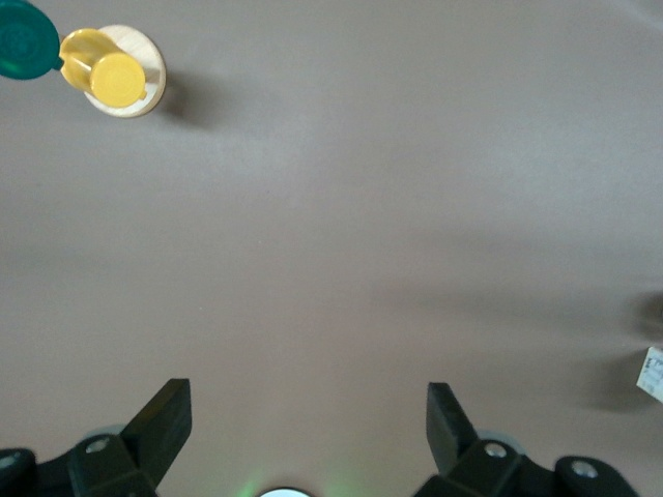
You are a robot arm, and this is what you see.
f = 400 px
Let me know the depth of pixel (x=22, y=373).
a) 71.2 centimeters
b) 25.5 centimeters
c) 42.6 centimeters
a
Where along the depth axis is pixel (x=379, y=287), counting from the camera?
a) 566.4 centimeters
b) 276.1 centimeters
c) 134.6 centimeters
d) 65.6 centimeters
d
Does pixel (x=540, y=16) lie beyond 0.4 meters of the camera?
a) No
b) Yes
b
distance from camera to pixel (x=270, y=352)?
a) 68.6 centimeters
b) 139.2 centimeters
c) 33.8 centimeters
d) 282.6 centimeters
a
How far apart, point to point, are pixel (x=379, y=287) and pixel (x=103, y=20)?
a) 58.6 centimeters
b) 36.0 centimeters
a
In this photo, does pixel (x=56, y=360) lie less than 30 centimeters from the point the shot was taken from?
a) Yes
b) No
b
